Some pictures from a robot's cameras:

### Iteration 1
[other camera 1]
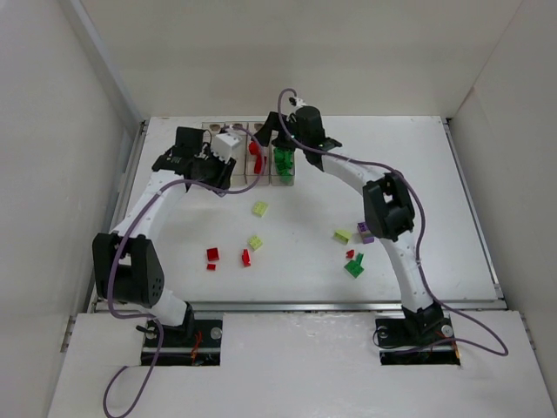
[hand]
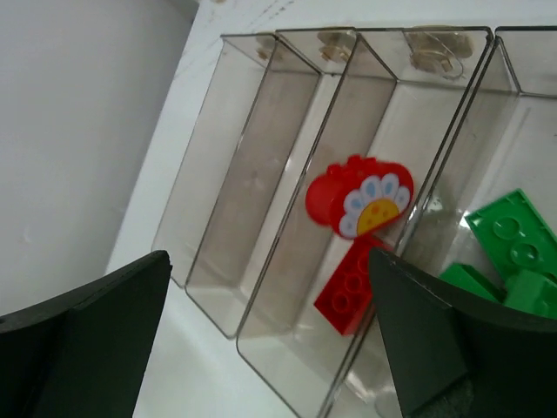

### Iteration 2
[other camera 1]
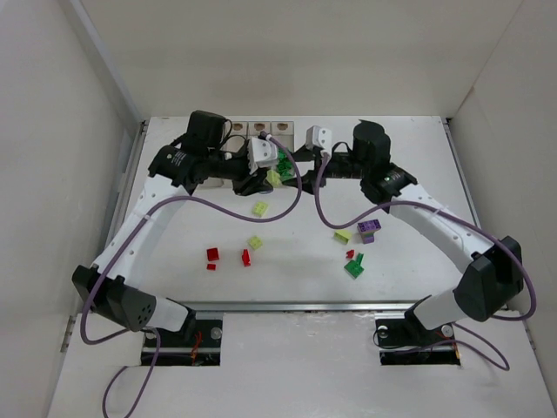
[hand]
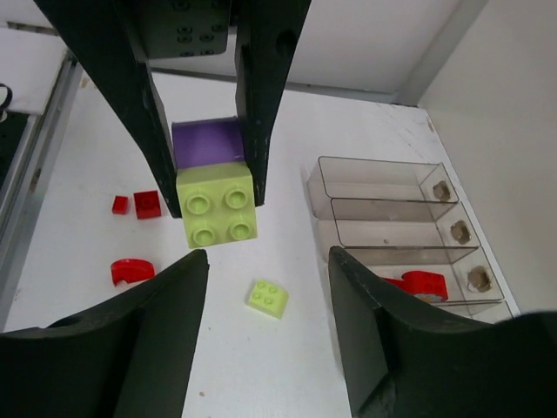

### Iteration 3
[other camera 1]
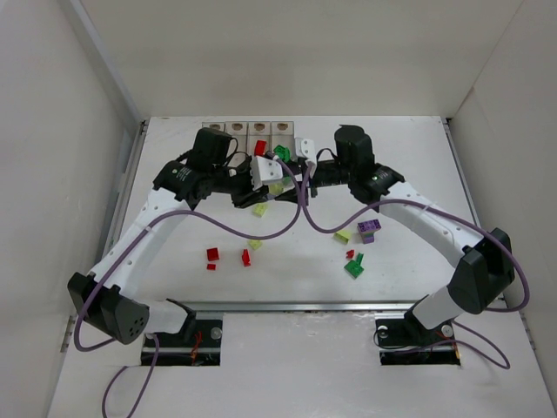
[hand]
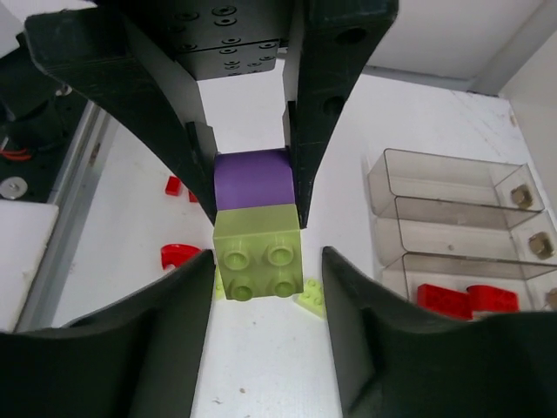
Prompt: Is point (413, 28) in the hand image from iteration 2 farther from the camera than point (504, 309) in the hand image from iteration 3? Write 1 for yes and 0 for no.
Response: 1

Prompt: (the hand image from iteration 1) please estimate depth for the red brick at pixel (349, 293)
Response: 231 mm

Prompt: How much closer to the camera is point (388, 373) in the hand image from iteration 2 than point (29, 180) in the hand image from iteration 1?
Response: 458 mm

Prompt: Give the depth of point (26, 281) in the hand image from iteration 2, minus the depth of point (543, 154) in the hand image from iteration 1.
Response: 201 mm

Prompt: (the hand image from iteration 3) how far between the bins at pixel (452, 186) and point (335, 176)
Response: 196 mm

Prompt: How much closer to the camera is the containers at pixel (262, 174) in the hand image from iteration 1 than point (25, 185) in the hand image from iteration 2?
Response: 138 mm

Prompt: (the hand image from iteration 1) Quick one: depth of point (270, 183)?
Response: 322 mm

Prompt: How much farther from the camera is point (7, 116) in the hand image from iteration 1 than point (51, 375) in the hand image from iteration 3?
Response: 440 mm

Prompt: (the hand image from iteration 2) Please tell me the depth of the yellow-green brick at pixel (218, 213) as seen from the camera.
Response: 152 mm

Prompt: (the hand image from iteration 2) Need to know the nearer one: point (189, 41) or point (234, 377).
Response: Point (189, 41)

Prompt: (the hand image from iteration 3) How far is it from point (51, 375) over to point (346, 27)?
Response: 87 mm

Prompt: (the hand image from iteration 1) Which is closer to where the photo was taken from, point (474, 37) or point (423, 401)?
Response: Point (423, 401)

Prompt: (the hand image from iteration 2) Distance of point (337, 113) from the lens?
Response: 688 mm

